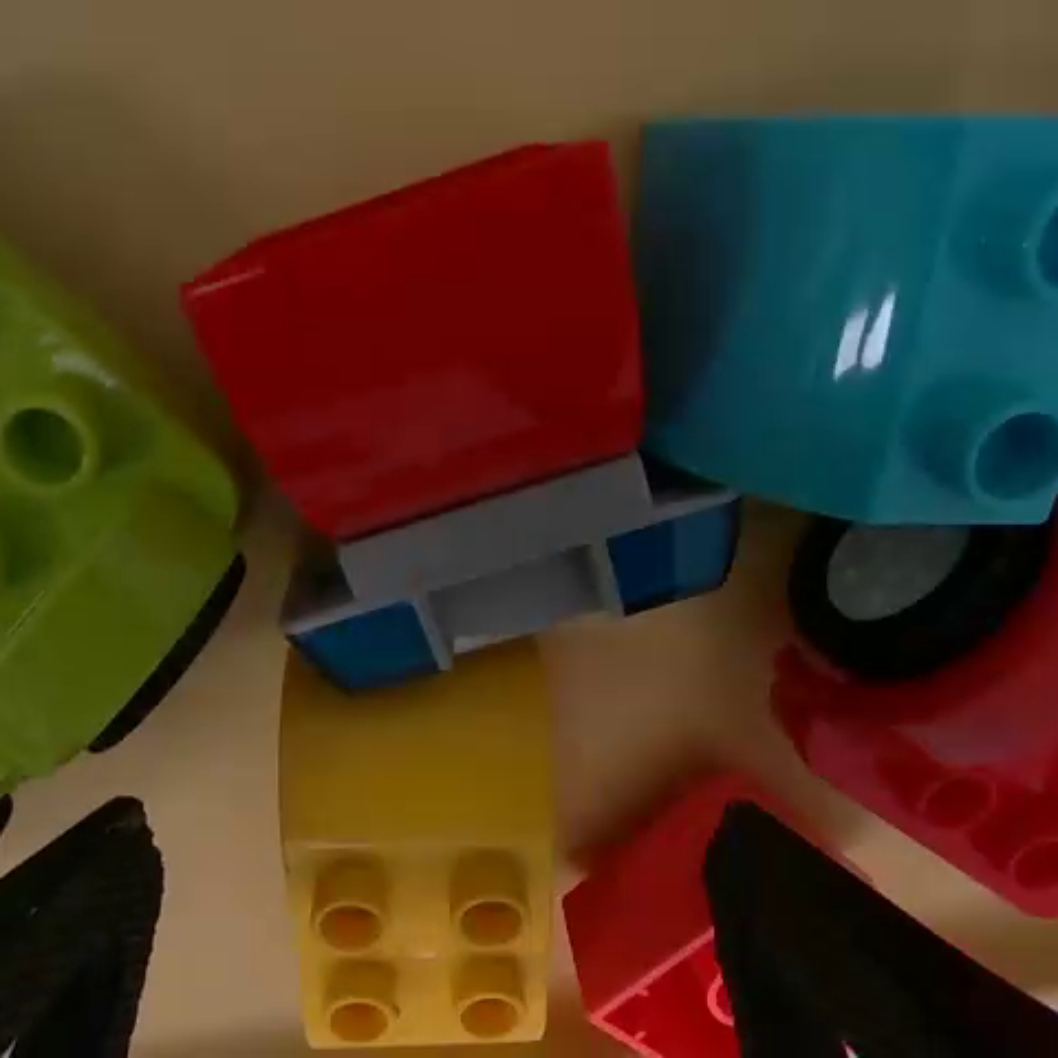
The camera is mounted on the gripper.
Need the farther of the blue block located at x=878, y=292 and the yellow block located at x=417, y=783 from the camera.
Options: the yellow block | the blue block
-> the yellow block
Not the length, the width: how wide is the red block located at x=422, y=351?
Options: 2.3 in | 1.3 in | 4.0 in
-> 1.3 in
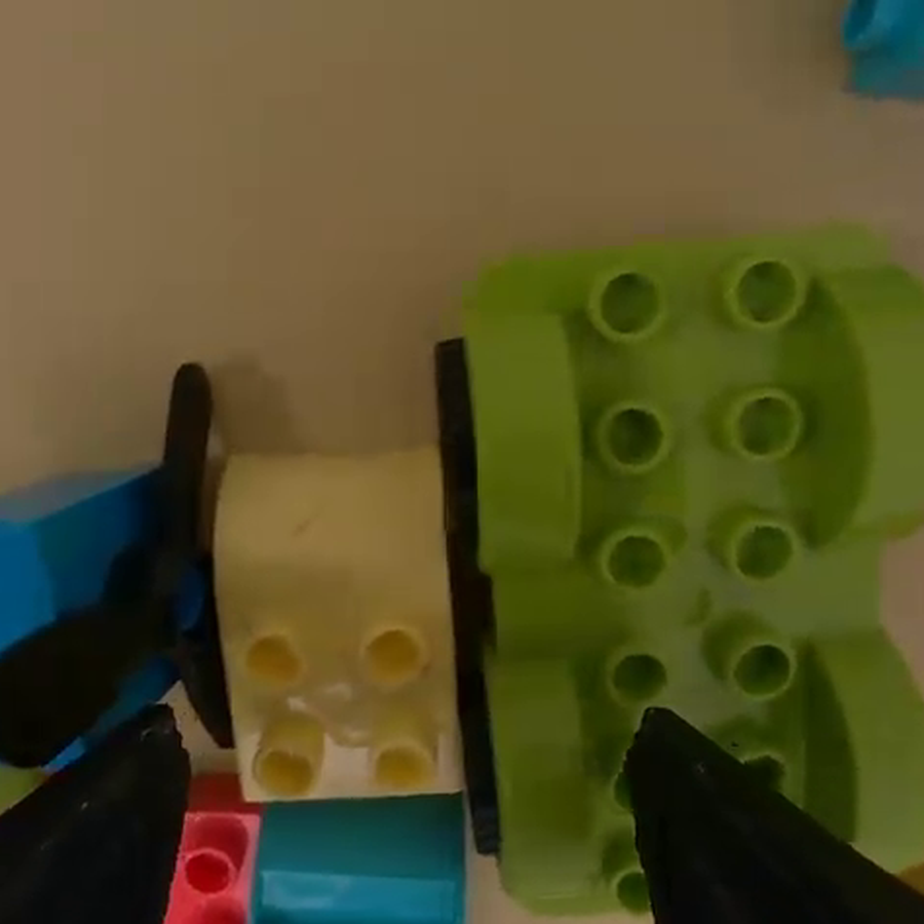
Not the length, the width: how wide is the pale yellow block located at x=330, y=544?
Options: 3.2 in | 0.7 in | 1.9 in | 1.2 in
-> 1.2 in
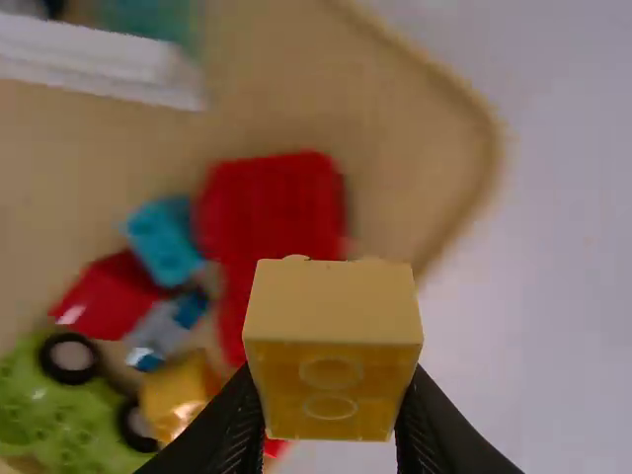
Not the length, the width: how wide is the block located at x=334, y=336?
Options: 1.2 in | 0.7 in
-> 1.2 in
